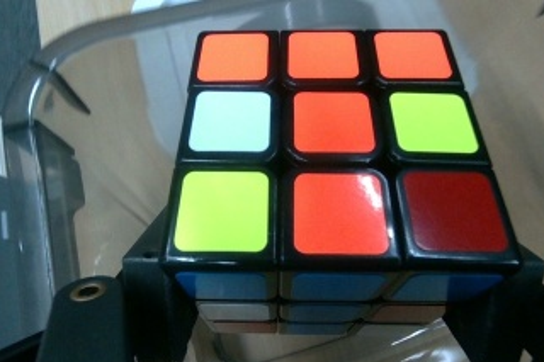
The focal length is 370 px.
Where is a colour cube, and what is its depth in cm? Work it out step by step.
Location: (339, 231)
Edges: (172, 182), (497, 182)
Span in the image = 497 − 172 = 325 px
Real span ≈ 5.0 cm
Distance from the camera = focal length × real span ÷ span in the image = 370 × 5.0 ÷ 325 = 5.7 cm
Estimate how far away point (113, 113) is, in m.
0.255
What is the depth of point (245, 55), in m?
0.068
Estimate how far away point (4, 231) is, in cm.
22.7
